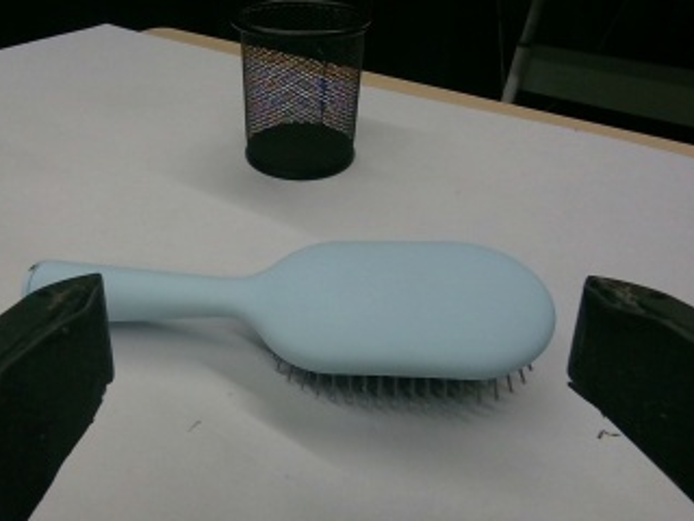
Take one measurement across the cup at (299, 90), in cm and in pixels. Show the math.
Real size ≈ 7.5 cm
Endpoints: (243, 90), (358, 90)
Size in pixels = 358 - 243 = 115 px
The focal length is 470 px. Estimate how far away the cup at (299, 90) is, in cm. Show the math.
Distance = focal length * real size / size in pixels = 470 * 7.5 / 115 = 30.7 cm
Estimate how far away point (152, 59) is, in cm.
52.7
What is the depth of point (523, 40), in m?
1.451
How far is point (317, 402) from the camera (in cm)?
19.3
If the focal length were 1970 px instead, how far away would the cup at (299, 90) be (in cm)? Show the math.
Distance = focal length * real size / size in pixels = 1970 * 7.5 / 115 = 128.5 cm
